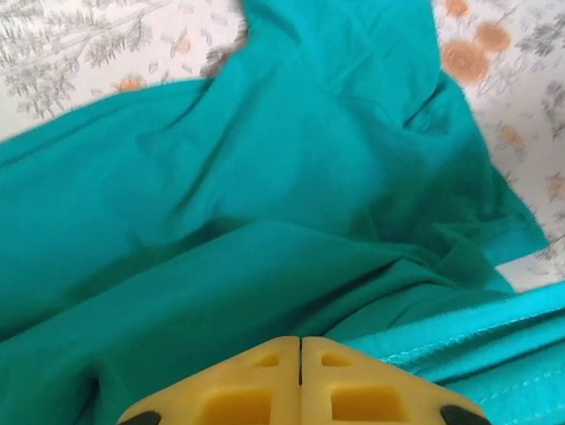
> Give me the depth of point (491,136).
31.1cm
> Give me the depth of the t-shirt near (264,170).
25.4cm
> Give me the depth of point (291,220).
24.8cm
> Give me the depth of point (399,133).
26.8cm
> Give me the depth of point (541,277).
27.9cm
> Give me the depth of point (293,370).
7.7cm
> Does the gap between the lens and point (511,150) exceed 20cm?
Yes
